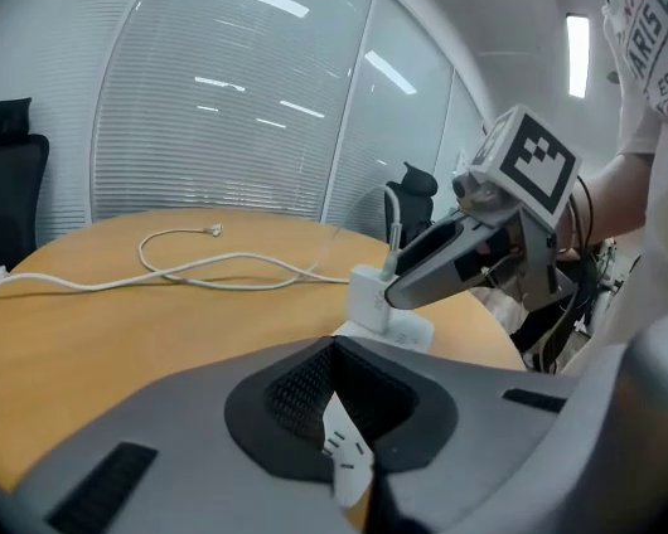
The z-distance from the camera to the spot at (217, 156) is 60.2 centimetres.
The spot at (371, 222) and the spot at (374, 200) sit about 14.7 centimetres from each other.
In camera coordinates, the spot at (427, 223) has a depth of 106.2 centimetres.
Of the spot at (374, 200) and the spot at (455, 320), nearest the camera position is the spot at (455, 320).
Seen from the camera, the spot at (440, 286) lies at a depth of 13.7 centimetres.
The camera sees the spot at (364, 289) at a depth of 18.5 centimetres.
